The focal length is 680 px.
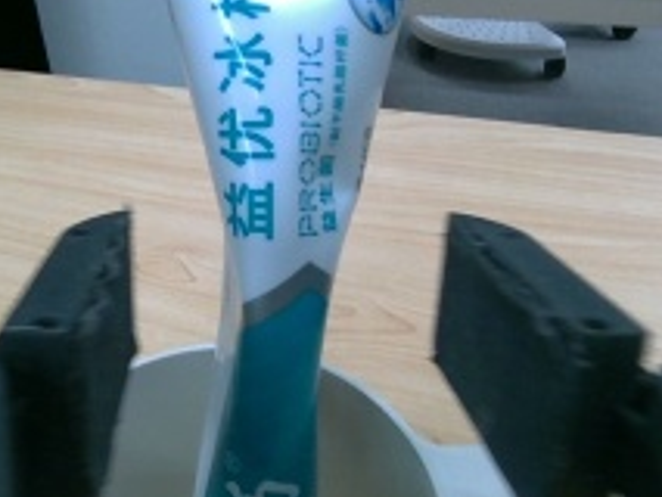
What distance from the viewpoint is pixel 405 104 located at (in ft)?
5.839

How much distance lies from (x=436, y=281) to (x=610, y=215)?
0.321ft

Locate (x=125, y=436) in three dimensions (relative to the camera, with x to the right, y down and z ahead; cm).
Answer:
(-4.1, 3.8, 13.2)

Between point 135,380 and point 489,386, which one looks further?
point 135,380

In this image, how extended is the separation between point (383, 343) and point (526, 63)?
182.2 centimetres

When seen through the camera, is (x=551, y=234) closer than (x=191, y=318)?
No

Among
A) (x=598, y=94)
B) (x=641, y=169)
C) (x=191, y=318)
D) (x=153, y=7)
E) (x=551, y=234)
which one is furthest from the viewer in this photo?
(x=598, y=94)

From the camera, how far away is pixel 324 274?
0.085 meters

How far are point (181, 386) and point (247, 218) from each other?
0.065 meters

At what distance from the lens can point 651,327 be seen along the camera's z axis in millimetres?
284

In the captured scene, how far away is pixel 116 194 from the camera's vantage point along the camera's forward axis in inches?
14.27

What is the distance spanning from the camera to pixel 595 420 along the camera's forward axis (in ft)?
0.247

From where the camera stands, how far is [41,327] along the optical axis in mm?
68

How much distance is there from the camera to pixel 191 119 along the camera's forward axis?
1.418 ft

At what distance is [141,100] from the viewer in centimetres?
45.7

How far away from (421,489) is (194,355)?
0.157ft

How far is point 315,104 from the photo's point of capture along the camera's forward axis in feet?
0.262

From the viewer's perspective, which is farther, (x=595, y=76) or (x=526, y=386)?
(x=595, y=76)

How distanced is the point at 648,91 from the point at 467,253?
74.89 inches

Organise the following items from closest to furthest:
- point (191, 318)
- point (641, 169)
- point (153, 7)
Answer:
point (191, 318) < point (641, 169) < point (153, 7)

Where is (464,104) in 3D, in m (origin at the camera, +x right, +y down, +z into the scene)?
(0.329, -0.368, 1.770)

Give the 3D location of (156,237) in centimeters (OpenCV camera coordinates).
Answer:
(-8.8, -0.5, 33.1)

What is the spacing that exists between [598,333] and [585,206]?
29.3cm
